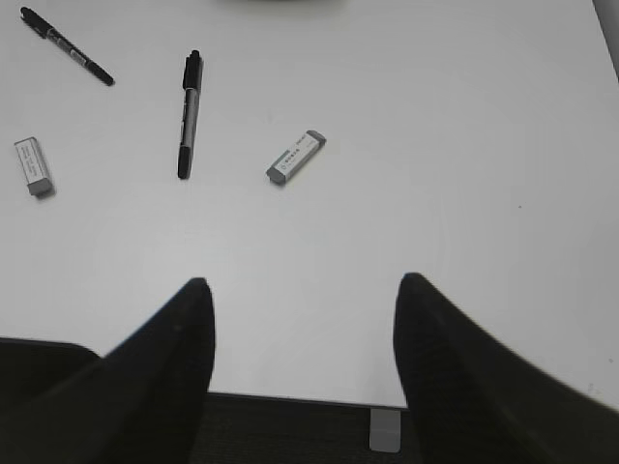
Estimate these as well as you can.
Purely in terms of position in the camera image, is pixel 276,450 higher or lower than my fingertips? lower
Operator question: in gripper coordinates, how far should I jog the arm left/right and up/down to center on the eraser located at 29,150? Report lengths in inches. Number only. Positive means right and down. (-8.6, 1.6)
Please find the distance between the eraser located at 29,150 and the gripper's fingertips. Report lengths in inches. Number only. 14.1
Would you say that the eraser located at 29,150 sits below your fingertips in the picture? no
